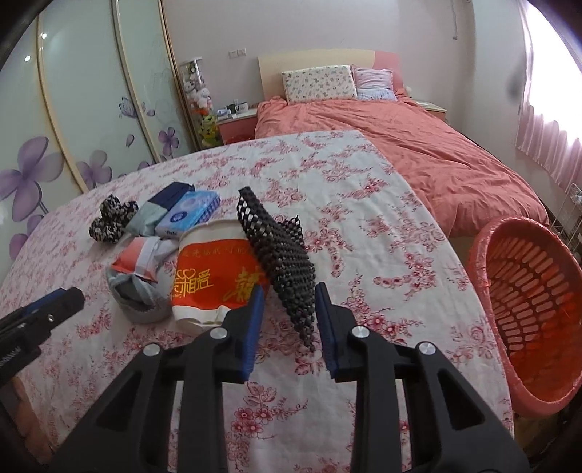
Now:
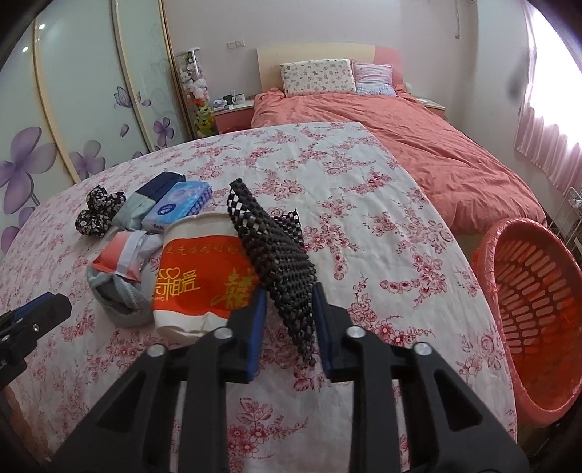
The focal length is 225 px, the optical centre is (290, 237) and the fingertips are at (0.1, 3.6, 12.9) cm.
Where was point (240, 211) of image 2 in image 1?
[249, 216]
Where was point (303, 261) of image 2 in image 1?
[304, 260]
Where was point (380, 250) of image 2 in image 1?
[374, 250]
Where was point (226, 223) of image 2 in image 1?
[235, 228]
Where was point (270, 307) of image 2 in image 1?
[274, 302]
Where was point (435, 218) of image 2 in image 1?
[427, 219]
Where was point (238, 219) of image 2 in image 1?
[247, 222]
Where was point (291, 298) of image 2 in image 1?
[294, 290]
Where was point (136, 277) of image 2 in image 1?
[152, 278]
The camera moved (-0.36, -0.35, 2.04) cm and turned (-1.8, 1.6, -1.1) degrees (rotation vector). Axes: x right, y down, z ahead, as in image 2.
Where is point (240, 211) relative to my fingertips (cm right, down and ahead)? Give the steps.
Match in image 1: (249, 216)
Lens distortion: small
Without the rotation = (249, 216) rotated by (1.8, -1.6, 1.1) degrees = (243, 208)
Parallax in x = 243 - 240 = 3 px, too small to triangulate
Depth ≈ 13.5 cm
Right of the camera = (x - centre x) × depth / focal length = (240 - 290) × 13.5 / 225 = -3.0 cm
Down from the camera = (y - centre y) × depth / focal length = (211 - 237) × 13.5 / 225 = -1.6 cm
From the fingertips = (right, down, depth) - fingertips = (-3.0, -1.6, 13.5) - (0.1, 3.6, 12.9) = (-3.1, -5.2, 0.6) cm
Is that point where the fingertips would close? no
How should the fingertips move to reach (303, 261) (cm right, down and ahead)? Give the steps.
Match in image 1: (304, 260)
Lens distortion: small
Without the rotation = (304, 260) rotated by (1.8, -1.6, 1.1) degrees = (297, 253)
Parallax in y = 253 - 261 = -8 px, too small to triangulate
Depth ≈ 14.7 cm
Right of the camera = (x - centre x) × depth / focal length = (303 - 290) × 14.7 / 225 = 0.8 cm
Down from the camera = (y - centre y) × depth / focal length = (261 - 237) × 14.7 / 225 = 1.6 cm
From the fingertips = (right, down, depth) - fingertips = (0.8, 1.6, 14.7) - (0.1, 3.6, 12.9) = (0.7, -2.0, 1.8) cm
Is that point where the fingertips would close? no
